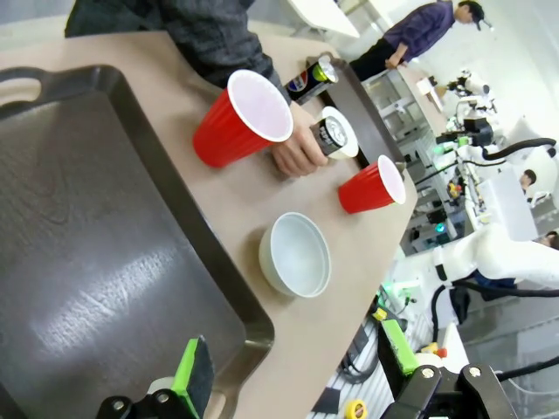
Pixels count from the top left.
### Is the separation between the point at [43, 356] and the camera under 80 mm? Return a boolean.
False

### Not the pixel distance, the real one: how far is the point at [414, 245] from the point at [163, 47]? Measure in mm. Use a full sentence.
distance from the point at [414, 245] to the point at [163, 47] is roughly 2435 mm

### Give me the depth of the point at [57, 245]. Measure in mm. Use a full sentence.
Along the camera's viewing axis, the point at [57, 245] is 230 mm out.

